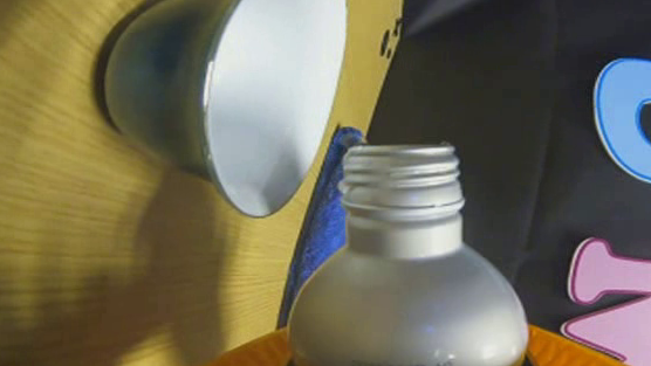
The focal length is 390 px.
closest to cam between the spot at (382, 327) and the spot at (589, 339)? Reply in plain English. The spot at (382, 327) is closer to the camera.
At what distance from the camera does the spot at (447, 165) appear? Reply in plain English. The camera is 0.090 m from the spot at (447, 165).
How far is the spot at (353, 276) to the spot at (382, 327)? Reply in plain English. That's roughly 0.017 m.
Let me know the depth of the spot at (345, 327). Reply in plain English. Estimated at 0.087 m.
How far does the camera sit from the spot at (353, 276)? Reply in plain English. Estimated at 0.094 m.
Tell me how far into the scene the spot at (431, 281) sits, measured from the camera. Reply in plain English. It's about 0.087 m away.
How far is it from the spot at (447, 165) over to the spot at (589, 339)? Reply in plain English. roughly 0.513 m
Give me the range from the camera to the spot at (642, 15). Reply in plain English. It's roughly 0.483 m from the lens.
